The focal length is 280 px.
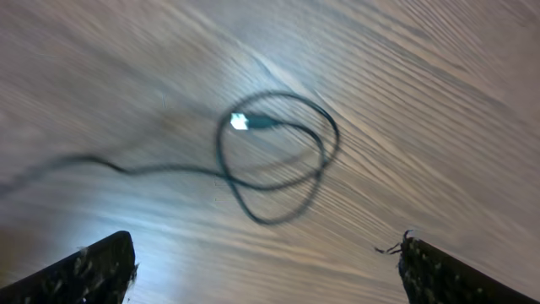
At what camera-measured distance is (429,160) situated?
0.345m

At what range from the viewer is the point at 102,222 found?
0.276 m

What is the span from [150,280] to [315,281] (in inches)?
7.75

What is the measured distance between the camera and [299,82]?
28.7 cm

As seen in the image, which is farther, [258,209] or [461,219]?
[461,219]

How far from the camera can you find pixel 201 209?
0.967 ft

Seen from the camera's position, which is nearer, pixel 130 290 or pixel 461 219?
pixel 130 290

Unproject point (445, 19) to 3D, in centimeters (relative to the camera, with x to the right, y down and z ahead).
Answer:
(19.7, -15.0, 30.7)

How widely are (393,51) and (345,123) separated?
0.313 feet

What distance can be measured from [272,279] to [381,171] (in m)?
0.188

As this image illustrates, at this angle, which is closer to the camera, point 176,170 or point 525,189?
point 176,170

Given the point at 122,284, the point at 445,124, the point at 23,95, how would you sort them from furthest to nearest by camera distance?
1. the point at 445,124
2. the point at 23,95
3. the point at 122,284

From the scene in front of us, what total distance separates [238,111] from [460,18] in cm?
27.5

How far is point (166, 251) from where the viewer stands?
29.7cm

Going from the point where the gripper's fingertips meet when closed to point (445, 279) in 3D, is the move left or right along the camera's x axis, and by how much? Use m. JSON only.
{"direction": "right", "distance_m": 0.048}

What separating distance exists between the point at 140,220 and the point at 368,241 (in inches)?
10.75

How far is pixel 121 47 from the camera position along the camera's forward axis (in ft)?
0.804

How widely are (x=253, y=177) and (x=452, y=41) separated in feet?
0.911

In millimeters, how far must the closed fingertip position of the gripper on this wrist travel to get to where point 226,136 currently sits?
199

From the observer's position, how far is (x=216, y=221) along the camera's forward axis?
0.990 ft

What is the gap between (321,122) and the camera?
0.990ft

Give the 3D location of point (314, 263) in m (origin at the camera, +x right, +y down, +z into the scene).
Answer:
(0.054, 0.139, 0.342)

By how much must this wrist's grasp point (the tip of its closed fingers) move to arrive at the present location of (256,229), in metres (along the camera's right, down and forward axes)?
(-0.016, 0.054, 0.219)

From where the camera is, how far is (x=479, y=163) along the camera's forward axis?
0.363 metres

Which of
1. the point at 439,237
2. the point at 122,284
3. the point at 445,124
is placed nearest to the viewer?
the point at 122,284

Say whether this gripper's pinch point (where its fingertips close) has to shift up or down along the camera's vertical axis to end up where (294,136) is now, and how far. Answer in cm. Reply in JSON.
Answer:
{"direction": "up", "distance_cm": 5.1}

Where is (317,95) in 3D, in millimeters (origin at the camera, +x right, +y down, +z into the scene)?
(50, -61, 294)
